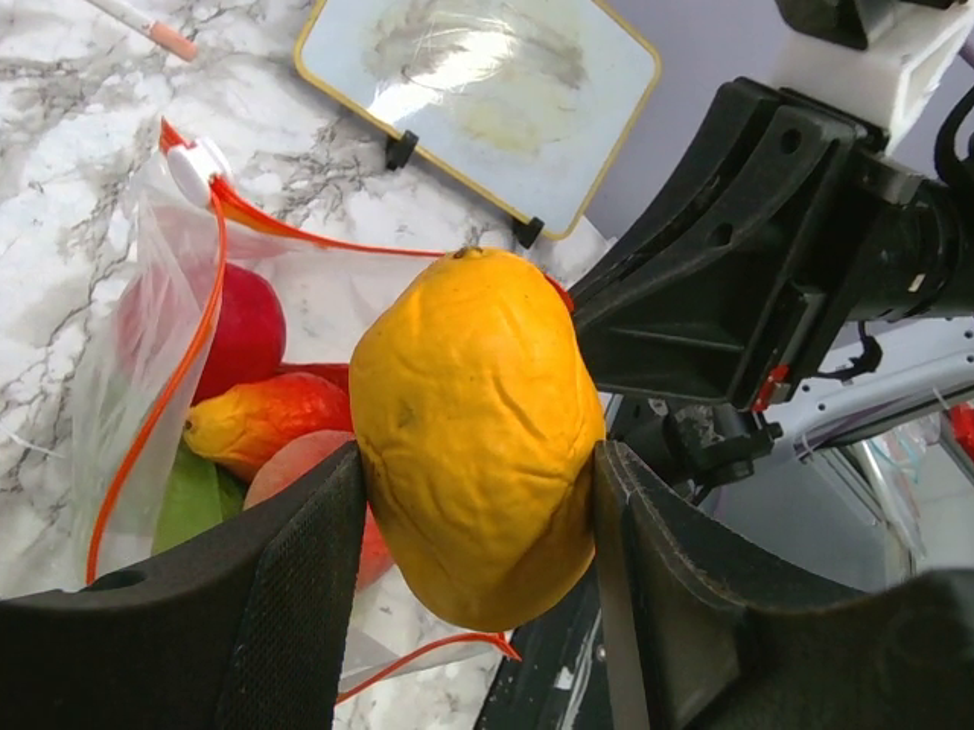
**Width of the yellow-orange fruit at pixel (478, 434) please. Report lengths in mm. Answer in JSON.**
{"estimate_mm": 51}

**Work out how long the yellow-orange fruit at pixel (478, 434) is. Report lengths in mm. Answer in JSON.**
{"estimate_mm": 80}

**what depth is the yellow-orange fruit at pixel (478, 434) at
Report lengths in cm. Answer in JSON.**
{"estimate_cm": 12.7}

